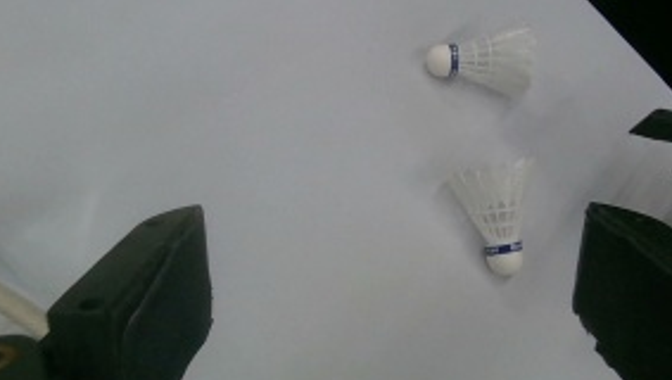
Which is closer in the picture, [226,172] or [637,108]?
[226,172]

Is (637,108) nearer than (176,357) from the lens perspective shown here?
No

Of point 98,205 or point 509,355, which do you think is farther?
point 509,355

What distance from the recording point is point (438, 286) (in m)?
0.356

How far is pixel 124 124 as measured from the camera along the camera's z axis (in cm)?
33.1

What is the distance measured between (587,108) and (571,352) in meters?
0.227

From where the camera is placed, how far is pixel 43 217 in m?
0.295

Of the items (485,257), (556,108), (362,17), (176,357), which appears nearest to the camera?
(176,357)

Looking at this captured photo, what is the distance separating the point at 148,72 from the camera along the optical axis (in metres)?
0.350

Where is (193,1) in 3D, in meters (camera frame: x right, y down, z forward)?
(-0.105, -0.138, 0.382)

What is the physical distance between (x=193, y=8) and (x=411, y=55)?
17.5 centimetres

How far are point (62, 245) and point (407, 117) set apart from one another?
0.833ft

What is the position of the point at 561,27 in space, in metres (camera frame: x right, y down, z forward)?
(0.219, -0.158, 0.501)

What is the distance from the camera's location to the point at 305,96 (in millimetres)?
382

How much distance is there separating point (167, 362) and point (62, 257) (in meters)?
0.250

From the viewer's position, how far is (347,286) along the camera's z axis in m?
0.336

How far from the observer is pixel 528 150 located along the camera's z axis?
0.430 metres

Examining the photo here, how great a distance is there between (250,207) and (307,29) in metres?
0.157

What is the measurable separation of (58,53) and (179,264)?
0.313m

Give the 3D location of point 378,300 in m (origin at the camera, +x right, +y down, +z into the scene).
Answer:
(0.028, 0.073, 0.339)

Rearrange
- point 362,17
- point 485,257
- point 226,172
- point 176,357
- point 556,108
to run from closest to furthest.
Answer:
point 176,357 → point 226,172 → point 485,257 → point 362,17 → point 556,108

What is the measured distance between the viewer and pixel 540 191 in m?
0.417

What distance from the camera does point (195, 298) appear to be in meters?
0.086
